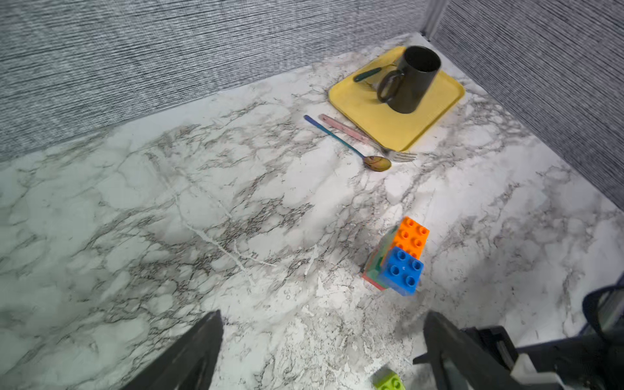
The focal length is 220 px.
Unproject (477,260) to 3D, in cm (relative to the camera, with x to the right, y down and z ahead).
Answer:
(26.8, 9.7, 36.9)

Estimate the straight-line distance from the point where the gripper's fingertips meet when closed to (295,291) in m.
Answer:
0.240

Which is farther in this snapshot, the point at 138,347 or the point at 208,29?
the point at 208,29

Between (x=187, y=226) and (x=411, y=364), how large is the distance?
377 mm

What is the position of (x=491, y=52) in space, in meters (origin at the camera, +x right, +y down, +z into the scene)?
(0.435, -0.347, 0.548)

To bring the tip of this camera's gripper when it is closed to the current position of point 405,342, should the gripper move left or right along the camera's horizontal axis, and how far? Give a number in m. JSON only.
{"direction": "right", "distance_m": 0.122}

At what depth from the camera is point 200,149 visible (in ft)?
1.316

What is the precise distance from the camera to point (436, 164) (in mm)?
444

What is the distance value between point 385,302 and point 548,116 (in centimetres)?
56.8

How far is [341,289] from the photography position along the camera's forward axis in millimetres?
328

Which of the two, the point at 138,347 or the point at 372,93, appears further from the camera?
the point at 372,93

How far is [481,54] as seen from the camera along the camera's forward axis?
0.568m

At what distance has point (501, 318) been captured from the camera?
334mm

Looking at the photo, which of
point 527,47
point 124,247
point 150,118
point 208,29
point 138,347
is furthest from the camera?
point 527,47

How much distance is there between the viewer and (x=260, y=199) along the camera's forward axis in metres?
0.373

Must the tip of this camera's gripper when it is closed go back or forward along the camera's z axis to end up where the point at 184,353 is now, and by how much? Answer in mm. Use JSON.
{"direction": "back", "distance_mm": 19}

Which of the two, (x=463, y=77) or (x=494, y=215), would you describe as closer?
(x=494, y=215)

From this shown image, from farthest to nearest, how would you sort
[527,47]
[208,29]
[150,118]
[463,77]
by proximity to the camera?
[463,77] > [527,47] > [150,118] > [208,29]

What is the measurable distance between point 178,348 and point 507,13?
77.8cm

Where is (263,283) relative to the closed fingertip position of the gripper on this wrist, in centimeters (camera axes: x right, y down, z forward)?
(-8.2, 6.6, 22.4)

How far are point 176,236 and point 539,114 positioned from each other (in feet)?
2.624

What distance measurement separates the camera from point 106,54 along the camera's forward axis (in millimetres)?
347

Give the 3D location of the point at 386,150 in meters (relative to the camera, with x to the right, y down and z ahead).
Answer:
(0.136, -0.091, 0.439)

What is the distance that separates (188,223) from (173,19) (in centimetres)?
31.6

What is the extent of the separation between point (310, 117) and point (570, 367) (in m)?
0.473

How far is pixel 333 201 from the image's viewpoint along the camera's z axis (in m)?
0.386

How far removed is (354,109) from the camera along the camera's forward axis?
0.480 metres
